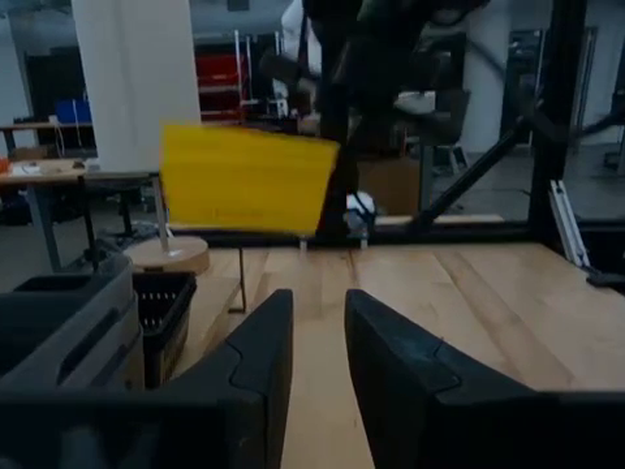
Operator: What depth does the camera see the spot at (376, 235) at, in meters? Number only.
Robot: 0.797
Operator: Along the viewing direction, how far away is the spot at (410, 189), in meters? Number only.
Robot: 2.595
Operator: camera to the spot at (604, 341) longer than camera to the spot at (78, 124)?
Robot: no
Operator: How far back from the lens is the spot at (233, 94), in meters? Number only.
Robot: 3.595
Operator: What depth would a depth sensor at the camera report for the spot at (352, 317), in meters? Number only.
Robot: 0.097
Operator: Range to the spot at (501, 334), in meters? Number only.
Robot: 0.490
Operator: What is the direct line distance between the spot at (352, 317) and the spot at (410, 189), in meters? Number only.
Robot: 2.581
